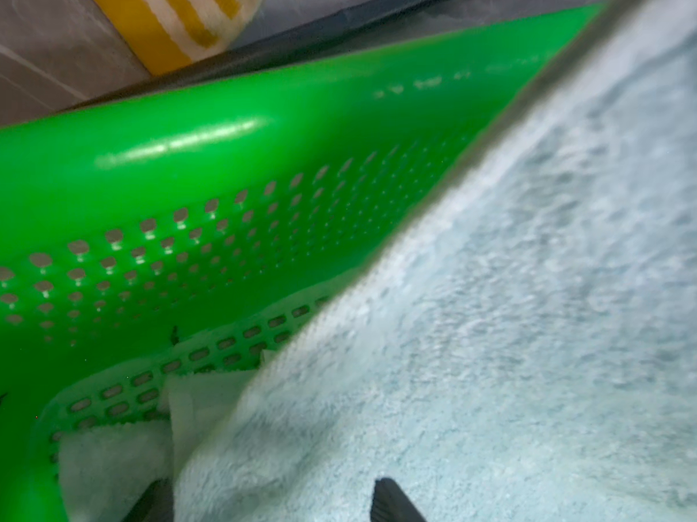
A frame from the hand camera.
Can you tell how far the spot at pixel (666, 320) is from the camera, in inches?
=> 3.3 inches
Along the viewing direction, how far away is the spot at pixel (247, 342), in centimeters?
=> 15.5 centimeters
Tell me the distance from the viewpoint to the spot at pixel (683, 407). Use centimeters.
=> 10.6 centimeters
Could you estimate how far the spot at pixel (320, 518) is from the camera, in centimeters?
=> 11.8 centimeters
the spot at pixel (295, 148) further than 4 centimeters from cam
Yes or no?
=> yes
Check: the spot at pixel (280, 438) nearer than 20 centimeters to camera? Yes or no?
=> yes
